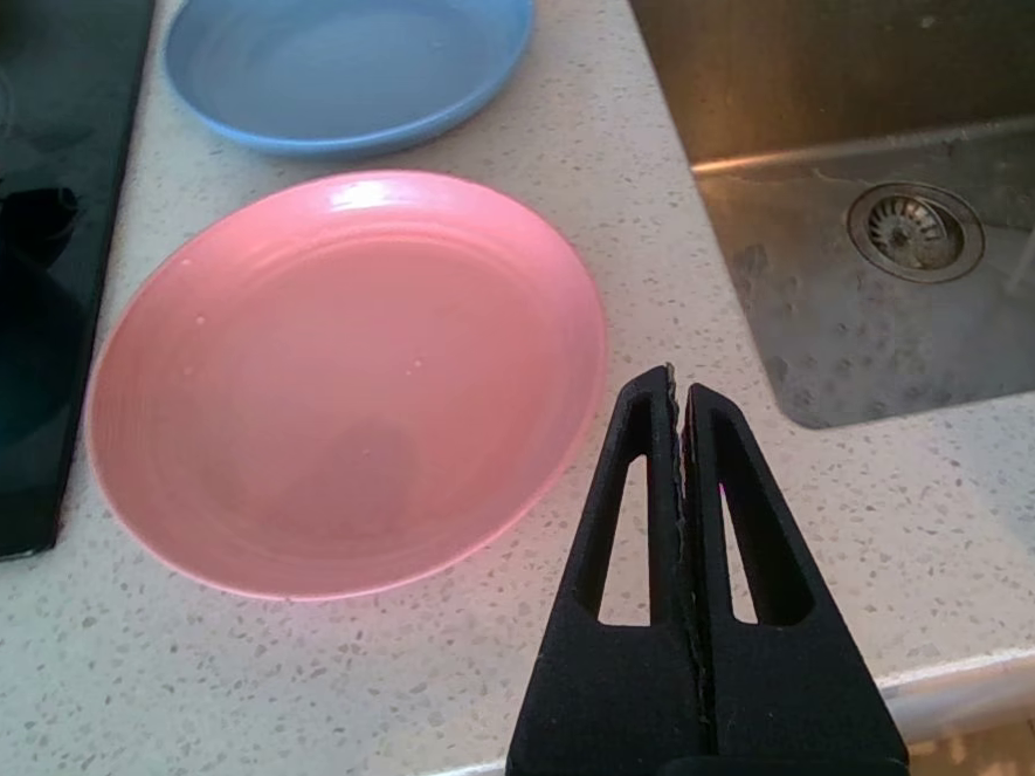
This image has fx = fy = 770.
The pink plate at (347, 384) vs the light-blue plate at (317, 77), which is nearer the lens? the pink plate
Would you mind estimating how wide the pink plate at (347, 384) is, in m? roughly 0.196m
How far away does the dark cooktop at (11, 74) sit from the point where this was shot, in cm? roughly 42.6cm
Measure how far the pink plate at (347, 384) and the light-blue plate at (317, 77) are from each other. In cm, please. roughly 21.5cm
